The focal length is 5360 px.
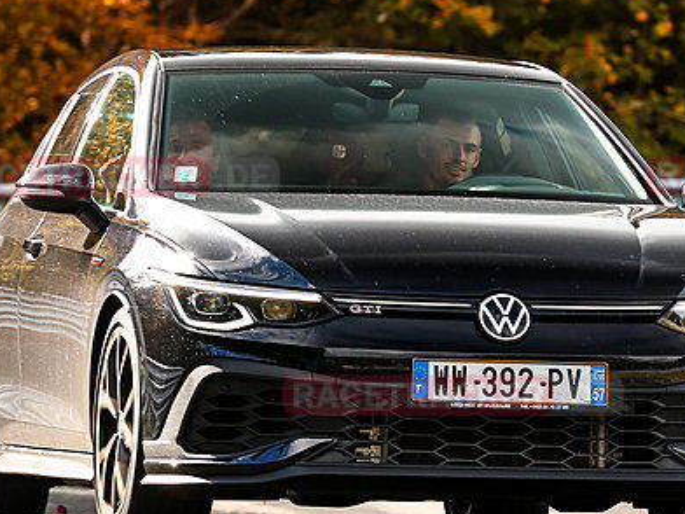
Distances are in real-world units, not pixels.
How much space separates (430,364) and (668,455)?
874 millimetres

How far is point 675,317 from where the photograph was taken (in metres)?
15.7

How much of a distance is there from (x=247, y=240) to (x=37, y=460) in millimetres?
2828

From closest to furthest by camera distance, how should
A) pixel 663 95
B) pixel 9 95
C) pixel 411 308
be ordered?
pixel 411 308 → pixel 9 95 → pixel 663 95

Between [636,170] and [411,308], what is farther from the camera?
[636,170]

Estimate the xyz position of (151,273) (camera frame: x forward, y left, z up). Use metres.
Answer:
(15.78, 0.56, -0.05)

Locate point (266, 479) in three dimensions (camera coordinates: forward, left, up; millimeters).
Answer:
(15365, 218, -638)

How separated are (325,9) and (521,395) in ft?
136

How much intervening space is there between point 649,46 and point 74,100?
36865mm

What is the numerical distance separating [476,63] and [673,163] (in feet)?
119

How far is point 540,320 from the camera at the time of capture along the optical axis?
1537 centimetres

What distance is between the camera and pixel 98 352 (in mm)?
16757

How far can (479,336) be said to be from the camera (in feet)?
50.1

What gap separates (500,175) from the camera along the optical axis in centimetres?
1757

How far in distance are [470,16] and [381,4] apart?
1.35 meters

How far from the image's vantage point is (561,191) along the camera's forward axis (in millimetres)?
17503

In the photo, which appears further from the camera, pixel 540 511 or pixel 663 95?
pixel 663 95

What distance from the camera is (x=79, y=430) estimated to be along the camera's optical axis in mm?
17276

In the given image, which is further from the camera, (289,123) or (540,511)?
(540,511)

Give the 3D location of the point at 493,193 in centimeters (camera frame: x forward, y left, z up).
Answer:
(1718, -48, 20)

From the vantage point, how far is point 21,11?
157 ft

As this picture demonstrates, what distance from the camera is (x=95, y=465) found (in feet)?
55.1

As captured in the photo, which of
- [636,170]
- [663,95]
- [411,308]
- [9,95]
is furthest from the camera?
[663,95]
